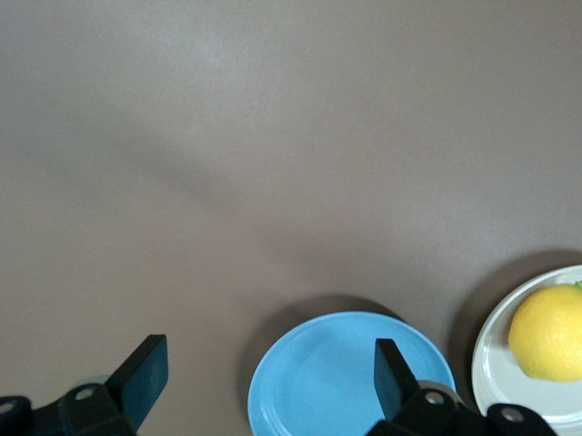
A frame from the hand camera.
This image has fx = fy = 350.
Is the lemon at x=550, y=331 positioned to the left or right of the gripper in this frame?
=> Right
